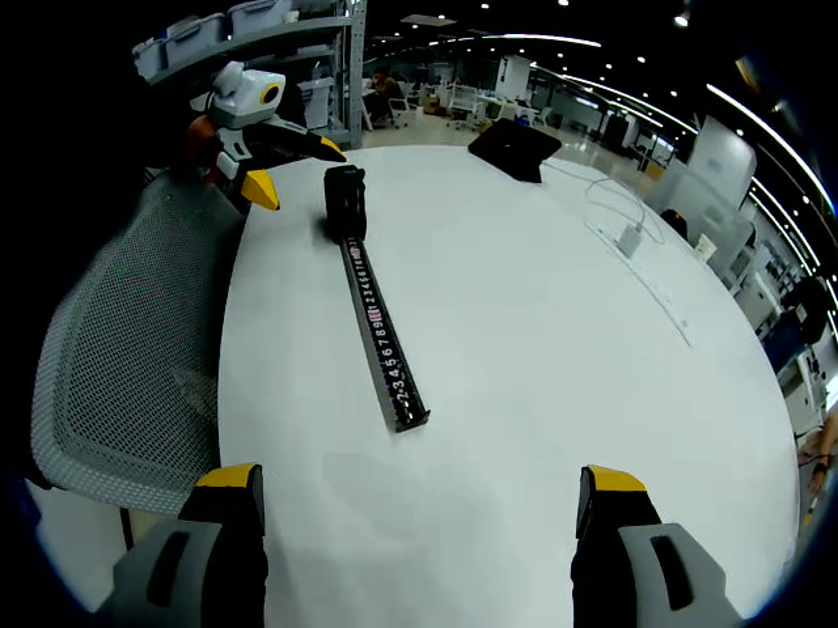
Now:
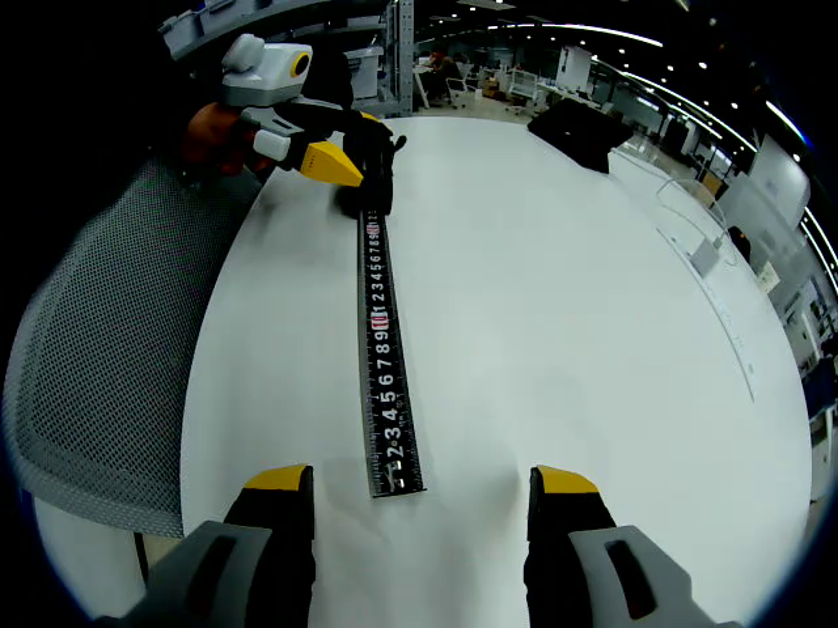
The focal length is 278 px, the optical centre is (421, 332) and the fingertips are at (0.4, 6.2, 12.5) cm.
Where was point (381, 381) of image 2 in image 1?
[392, 374]
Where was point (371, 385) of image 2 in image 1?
[385, 380]
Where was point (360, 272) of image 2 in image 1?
[353, 287]
